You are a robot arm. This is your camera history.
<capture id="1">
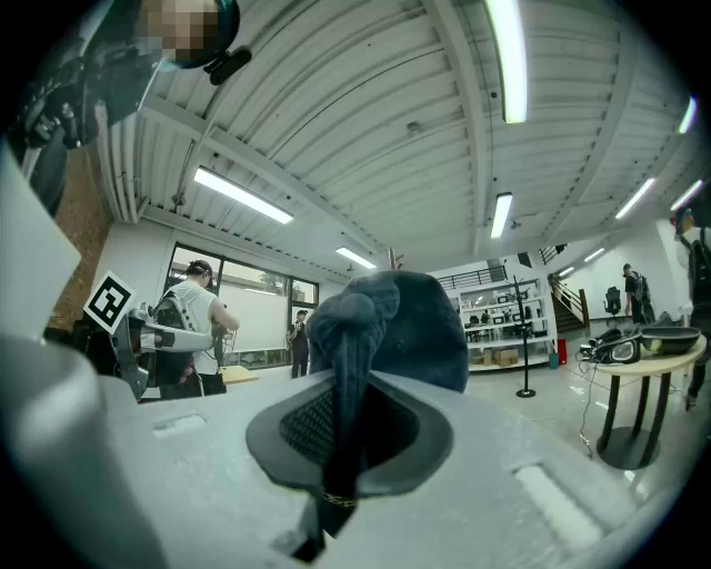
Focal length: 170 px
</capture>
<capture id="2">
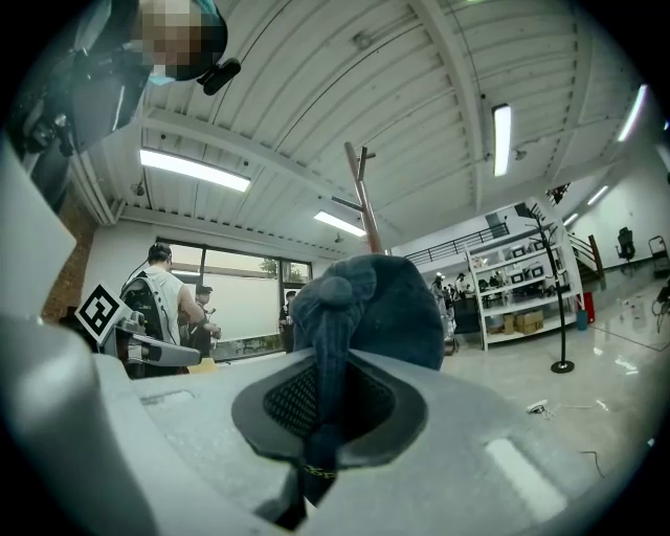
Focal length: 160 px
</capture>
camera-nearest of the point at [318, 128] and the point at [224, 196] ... the point at [318, 128]
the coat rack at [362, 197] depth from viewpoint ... 42 centimetres
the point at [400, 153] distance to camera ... 160 centimetres
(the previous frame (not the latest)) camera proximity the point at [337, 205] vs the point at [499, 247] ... the point at [337, 205]
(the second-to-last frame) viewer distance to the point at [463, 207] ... 217 centimetres
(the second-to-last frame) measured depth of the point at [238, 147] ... 111 centimetres
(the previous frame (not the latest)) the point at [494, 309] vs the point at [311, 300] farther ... the point at [311, 300]
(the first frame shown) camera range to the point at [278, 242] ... 301 centimetres
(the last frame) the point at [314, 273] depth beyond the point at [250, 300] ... 113 centimetres
